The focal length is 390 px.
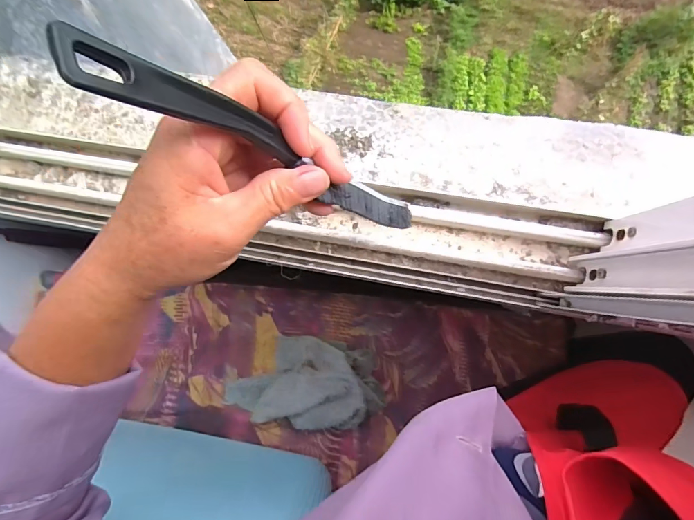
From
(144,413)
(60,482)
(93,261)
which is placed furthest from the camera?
(144,413)

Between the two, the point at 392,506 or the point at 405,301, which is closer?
the point at 392,506

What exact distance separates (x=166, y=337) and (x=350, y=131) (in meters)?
0.481

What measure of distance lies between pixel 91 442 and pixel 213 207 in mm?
163

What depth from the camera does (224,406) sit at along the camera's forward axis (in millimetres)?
623

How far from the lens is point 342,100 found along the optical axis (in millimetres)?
357

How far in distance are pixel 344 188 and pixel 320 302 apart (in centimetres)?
39.0

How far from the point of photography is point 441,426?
0.248m

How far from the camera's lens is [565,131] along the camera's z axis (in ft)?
1.093

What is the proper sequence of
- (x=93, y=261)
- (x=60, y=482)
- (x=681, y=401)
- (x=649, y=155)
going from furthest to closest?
(x=681, y=401), (x=649, y=155), (x=60, y=482), (x=93, y=261)

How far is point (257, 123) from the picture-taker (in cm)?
17.6

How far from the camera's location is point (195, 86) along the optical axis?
151 millimetres

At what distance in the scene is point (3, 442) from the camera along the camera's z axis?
193mm

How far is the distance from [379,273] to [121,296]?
0.197 m

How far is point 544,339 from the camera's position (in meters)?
0.559

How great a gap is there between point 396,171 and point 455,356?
13.68 inches

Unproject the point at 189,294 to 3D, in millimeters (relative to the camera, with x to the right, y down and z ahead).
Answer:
(-255, 55, 636)

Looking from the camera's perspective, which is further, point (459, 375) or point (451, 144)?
point (459, 375)

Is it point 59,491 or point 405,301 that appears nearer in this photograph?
point 59,491

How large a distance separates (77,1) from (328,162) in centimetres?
98.5

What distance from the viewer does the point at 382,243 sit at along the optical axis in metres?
0.328

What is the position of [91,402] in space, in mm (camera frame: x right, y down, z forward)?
(-138, 77, 213)

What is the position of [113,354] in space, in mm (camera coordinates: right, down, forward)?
(-124, 50, 209)
